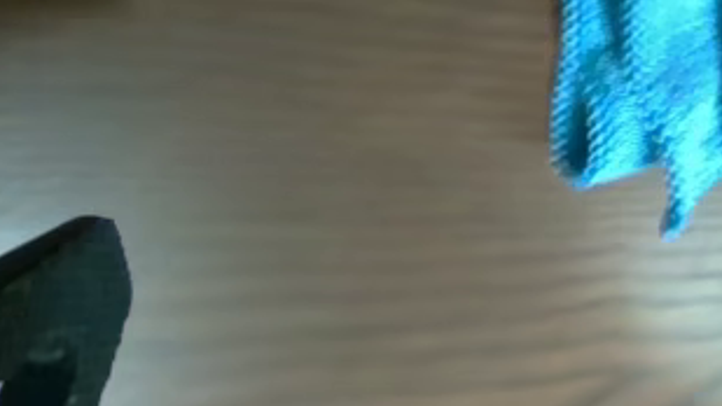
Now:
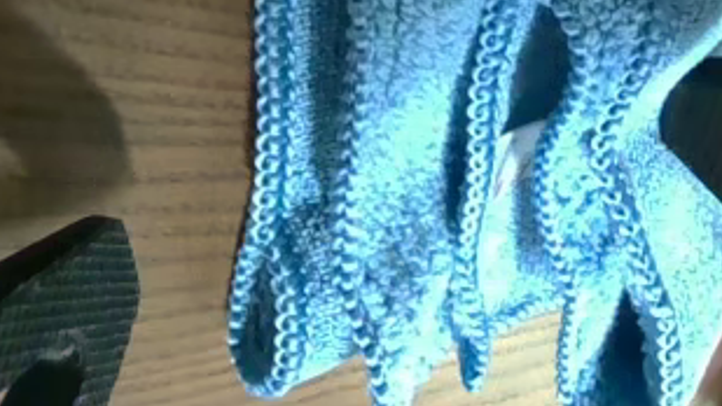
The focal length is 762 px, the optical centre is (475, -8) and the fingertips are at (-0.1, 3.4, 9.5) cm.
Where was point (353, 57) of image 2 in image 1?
out of view
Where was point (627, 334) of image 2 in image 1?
out of view
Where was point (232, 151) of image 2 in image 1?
[542, 18]
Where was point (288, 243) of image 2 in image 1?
[589, 70]
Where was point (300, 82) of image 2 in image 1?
out of view
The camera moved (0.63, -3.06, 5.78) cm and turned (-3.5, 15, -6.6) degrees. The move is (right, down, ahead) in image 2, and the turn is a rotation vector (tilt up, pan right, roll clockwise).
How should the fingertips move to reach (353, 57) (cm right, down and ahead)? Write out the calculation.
In image 1: out of view, so can't triangulate
Depth ~ 9.8 cm
Right of the camera = (x - centre x) * depth / focal length = (353 - 475) * 9.8 / 762 = -1.6 cm
Down from the camera = (y - centre y) * depth / focal length = (57 - (-8)) * 9.8 / 762 = 0.8 cm
Offset = (right, down, depth) - fingertips = (-1.6, 0.8, 9.8) - (-0.1, 3.4, 9.5) = (-1.5, -2.6, 0.3) cm
Would the fingertips close on that exact spot? no
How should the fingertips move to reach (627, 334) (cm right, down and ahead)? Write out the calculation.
In image 1: out of view, so can't triangulate
Depth ~ 14.3 cm
Right of the camera = (x - centre x) * depth / focal length = (627 - 475) * 14.3 / 762 = 2.9 cm
Down from the camera = (y - centre y) * depth / focal length = (334 - (-8)) * 14.3 / 762 = 6.4 cm
Offset = (right, down, depth) - fingertips = (2.9, 6.4, 14.3) - (-0.1, 3.4, 9.5) = (3.0, 3.0, 4.8) cm
Would the fingertips close on that exact spot? no
